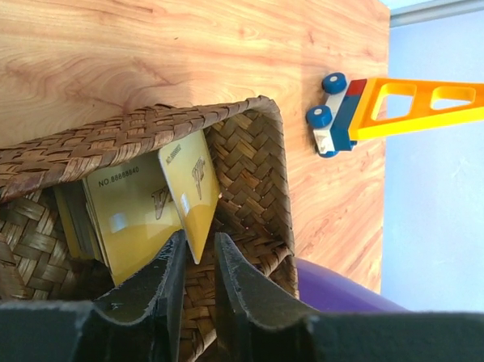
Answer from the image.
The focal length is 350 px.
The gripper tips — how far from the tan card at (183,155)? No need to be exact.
about 2 in
